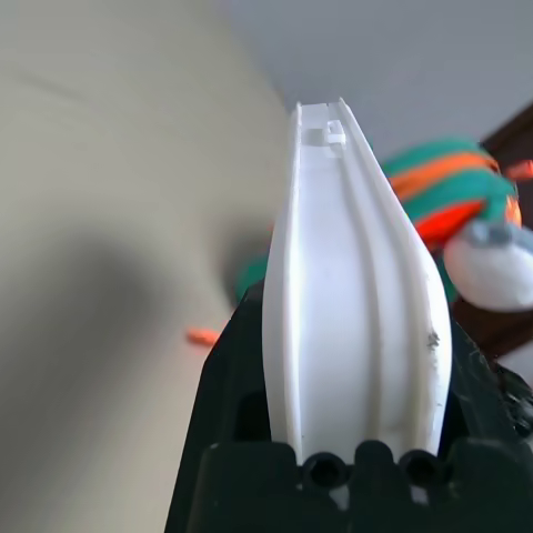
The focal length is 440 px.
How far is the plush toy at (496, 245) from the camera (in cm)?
36.0
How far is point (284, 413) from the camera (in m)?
0.074
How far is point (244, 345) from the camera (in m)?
0.087
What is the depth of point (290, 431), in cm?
7.2
